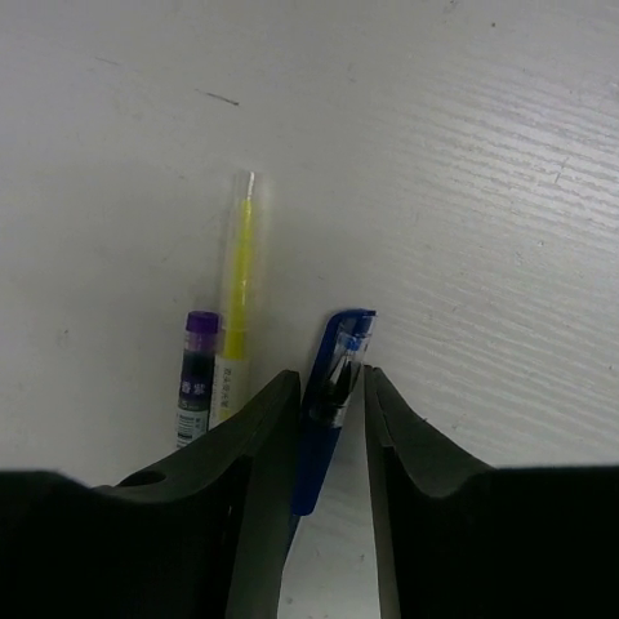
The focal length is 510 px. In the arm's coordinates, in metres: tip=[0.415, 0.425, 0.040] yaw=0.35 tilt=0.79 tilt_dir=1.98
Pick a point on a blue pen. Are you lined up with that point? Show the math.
Blue pen: pixel (337, 368)
Where the gripper would land, going straight down: (331, 379)
Error right in the picture ≈ 0.001 m
Error up in the picture ≈ 0.004 m
Picture right, in the arm's axes = (cos(yaw), sin(yaw)) = (cos(0.35), sin(0.35)) = (0.939, 0.343)
Picture up, in the arm's axes = (-sin(yaw), cos(yaw)) = (-0.343, 0.939)
Move = error right × picture right + error up × picture up = 0.001 × (0.939, 0.343) + 0.004 × (-0.343, 0.939) = (0.000, 0.004) m
Target = tip + move = (0.415, 0.425) + (0.000, 0.004) = (0.415, 0.429) m
Distance to move = √(0.000² + 0.004²) = 0.004 m
Lined up (within 0.02 m)? 0.004 < 0.02, so yes
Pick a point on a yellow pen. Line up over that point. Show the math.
Yellow pen: pixel (231, 383)
Where the gripper would land, going straight down: (331, 379)
Error right in the picture ≈ -0.029 m
Error up in the picture ≈ 0.000 m
Picture right, in the arm's axes = (cos(yaw), sin(yaw)) = (cos(0.35), sin(0.35)) = (0.939, 0.343)
Picture up, in the arm's axes = (-sin(yaw), cos(yaw)) = (-0.343, 0.939)
Move = error right × picture right + error up × picture up = -0.029 × (0.939, 0.343) + 0.000 × (-0.343, 0.939) = (-0.027, -0.010) m
Target = tip + move = (0.415, 0.425) + (-0.027, -0.010) = (0.388, 0.415) m
Distance to move = √((-0.027)² + (-0.010)²) = 0.029 m
Already lined up (within 0.02 m)? 0.029 ≥ 0.02, so no
